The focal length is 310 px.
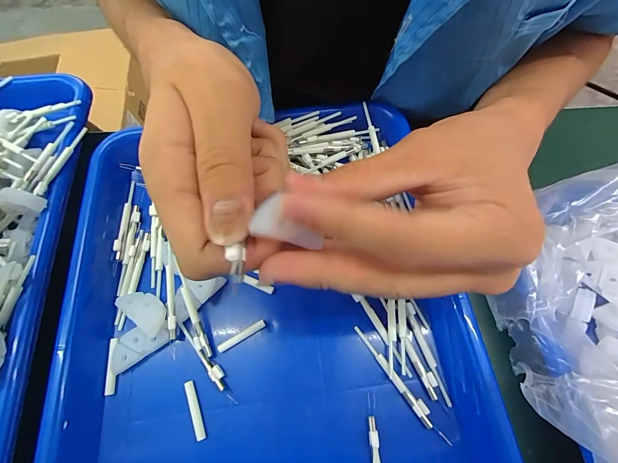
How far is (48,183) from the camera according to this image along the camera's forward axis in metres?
0.217

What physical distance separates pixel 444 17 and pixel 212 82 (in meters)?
0.126

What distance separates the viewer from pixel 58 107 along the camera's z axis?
0.249 m

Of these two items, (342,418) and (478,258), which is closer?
(478,258)

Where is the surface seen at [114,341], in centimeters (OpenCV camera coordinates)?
(-12.9, 7.3, 20.3)

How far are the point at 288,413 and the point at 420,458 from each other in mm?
84

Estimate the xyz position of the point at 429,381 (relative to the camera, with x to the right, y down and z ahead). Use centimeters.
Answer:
(7.5, 9.3, 19.0)

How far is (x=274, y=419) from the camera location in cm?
19.0

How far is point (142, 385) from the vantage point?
19.7 cm

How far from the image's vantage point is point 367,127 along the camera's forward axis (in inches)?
9.87

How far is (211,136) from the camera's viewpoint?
11.9 centimetres

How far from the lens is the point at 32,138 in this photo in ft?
0.779

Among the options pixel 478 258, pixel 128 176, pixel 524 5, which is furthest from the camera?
pixel 128 176

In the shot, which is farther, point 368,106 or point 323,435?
point 368,106

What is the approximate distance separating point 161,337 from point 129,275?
0.179 ft

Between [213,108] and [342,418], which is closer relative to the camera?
[213,108]

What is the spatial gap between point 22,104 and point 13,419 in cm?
24.3

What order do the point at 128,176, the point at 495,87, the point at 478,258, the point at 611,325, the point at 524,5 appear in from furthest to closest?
the point at 128,176 > the point at 495,87 > the point at 611,325 > the point at 524,5 > the point at 478,258

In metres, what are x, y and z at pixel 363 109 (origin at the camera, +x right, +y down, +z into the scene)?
(0.044, -0.099, 0.251)

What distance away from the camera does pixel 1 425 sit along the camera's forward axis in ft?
0.538

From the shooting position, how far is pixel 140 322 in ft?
0.650

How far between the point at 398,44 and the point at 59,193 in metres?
0.253

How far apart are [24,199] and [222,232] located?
183 mm
